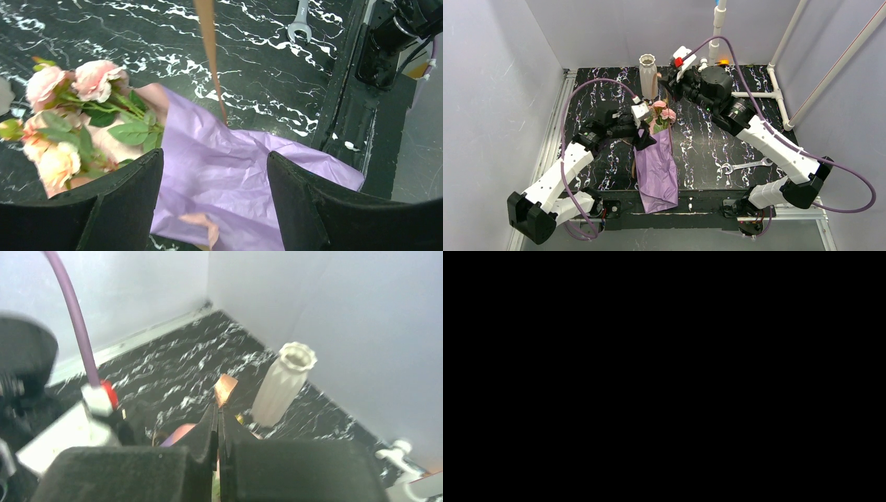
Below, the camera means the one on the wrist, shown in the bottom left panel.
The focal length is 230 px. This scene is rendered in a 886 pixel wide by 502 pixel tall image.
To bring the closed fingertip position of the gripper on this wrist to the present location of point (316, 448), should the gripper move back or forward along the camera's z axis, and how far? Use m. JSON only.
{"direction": "back", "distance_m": 0.116}

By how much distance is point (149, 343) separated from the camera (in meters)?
0.731

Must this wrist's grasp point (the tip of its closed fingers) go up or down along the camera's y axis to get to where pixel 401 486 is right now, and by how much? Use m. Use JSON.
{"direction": "down", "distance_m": 0.156}

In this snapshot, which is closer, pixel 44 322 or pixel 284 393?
pixel 284 393

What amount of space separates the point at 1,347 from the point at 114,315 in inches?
23.79

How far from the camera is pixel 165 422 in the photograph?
0.578 metres

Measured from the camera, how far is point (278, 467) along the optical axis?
0.103 feet

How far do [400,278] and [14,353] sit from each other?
588mm

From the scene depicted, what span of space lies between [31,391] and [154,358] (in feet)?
1.717

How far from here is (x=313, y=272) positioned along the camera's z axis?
547 mm

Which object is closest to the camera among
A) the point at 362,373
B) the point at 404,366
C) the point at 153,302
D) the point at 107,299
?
the point at 404,366

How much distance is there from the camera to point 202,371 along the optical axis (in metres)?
0.690

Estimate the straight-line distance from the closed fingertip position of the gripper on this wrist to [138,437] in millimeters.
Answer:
140

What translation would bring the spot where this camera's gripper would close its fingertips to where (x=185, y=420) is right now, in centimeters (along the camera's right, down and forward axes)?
(-9.1, 8.8, 43.9)

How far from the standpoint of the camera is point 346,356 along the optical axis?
586 mm

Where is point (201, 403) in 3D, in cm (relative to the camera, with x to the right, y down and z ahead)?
(-5.8, 6.7, 62.3)

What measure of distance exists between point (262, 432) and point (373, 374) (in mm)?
312

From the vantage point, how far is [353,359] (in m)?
0.574

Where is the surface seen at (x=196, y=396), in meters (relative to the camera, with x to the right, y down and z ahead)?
(-0.071, 0.048, 0.635)

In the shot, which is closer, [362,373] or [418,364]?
[418,364]

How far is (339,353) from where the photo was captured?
594 mm

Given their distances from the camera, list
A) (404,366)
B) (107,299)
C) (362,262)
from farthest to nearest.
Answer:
1. (107,299)
2. (404,366)
3. (362,262)

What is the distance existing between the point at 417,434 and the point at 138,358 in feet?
2.537

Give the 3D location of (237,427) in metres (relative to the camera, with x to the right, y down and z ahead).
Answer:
(0.007, 0.021, 0.097)

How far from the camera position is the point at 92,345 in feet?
2.400

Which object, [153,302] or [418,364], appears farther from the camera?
[153,302]

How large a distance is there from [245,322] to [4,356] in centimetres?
72.2
